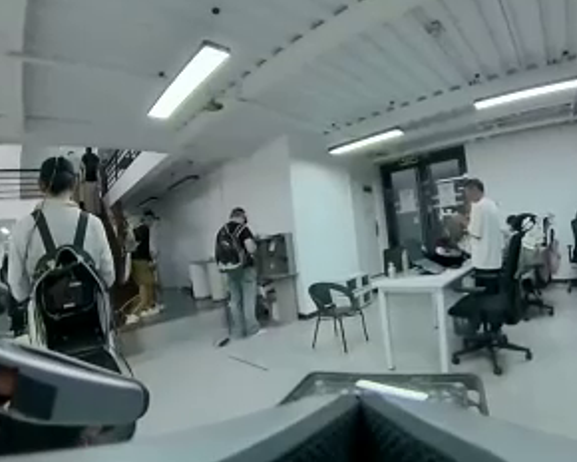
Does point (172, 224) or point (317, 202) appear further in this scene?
point (172, 224)

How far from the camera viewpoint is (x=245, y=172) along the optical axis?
516.0 centimetres

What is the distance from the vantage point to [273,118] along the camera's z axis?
4055 millimetres

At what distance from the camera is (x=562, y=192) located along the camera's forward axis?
11.183ft

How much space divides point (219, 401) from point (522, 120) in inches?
207.79

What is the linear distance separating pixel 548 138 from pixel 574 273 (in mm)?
2222

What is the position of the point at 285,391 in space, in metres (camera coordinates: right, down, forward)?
(-0.063, 1.260, 2.226)

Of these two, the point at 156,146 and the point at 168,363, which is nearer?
the point at 168,363

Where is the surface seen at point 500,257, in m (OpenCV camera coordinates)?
(1.919, 0.237, 2.301)

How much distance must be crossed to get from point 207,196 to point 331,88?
3.46 metres

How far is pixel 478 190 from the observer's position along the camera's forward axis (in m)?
2.43

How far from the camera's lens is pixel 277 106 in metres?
3.74

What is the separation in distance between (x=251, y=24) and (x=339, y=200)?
10.787 ft

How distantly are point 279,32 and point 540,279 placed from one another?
3.61 meters

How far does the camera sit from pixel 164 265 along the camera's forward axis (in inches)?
281.79

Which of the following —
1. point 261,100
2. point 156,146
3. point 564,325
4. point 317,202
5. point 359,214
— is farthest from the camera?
point 359,214

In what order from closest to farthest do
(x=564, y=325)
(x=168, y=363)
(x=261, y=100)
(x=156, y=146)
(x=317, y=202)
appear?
1. (x=564, y=325)
2. (x=168, y=363)
3. (x=261, y=100)
4. (x=156, y=146)
5. (x=317, y=202)

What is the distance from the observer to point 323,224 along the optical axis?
15.546 feet

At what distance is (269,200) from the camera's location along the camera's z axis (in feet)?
15.54

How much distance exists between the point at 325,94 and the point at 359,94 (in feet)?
1.38

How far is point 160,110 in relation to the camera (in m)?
2.70

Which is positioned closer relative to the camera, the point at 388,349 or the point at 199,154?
the point at 388,349

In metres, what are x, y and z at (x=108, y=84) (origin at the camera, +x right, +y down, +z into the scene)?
(-1.855, -1.448, 2.798)
